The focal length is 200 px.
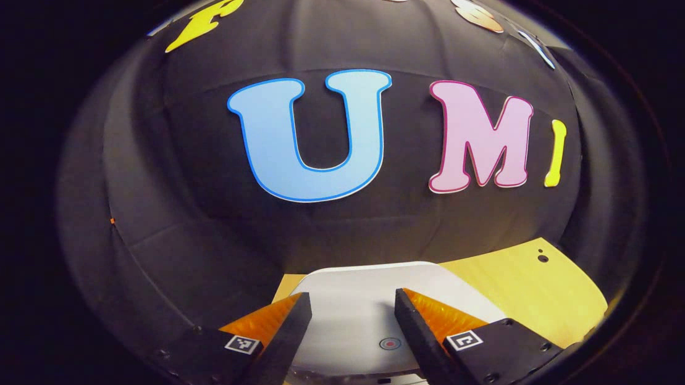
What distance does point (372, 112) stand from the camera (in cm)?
35.3

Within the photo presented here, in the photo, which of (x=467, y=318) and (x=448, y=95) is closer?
(x=467, y=318)

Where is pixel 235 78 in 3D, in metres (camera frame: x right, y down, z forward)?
(-0.223, -0.274, 0.300)

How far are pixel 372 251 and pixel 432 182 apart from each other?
270 mm

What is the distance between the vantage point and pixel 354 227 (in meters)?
0.480

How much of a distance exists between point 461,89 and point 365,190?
0.348m

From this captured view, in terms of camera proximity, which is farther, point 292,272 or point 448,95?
point 292,272

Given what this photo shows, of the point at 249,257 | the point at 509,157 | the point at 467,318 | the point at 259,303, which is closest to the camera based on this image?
the point at 467,318

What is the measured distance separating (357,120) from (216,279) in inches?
27.54

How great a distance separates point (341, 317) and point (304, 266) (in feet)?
1.415

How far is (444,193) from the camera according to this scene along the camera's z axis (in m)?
0.438

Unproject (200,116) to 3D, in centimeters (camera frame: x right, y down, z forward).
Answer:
(-31.3, -19.6, 32.2)

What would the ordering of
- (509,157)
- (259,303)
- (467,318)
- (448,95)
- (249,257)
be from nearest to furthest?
(467,318) < (448,95) < (509,157) < (249,257) < (259,303)

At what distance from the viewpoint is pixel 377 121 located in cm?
36.1

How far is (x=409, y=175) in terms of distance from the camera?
419 millimetres

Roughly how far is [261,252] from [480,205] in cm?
65.1

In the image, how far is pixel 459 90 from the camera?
0.322 metres

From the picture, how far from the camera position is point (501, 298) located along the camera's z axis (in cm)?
36.0

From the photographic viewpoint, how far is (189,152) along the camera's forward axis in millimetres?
357

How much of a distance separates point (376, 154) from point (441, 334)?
1.201ft

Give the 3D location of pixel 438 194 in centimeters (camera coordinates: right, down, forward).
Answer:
(23.1, 0.1, 43.9)

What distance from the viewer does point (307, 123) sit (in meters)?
0.358
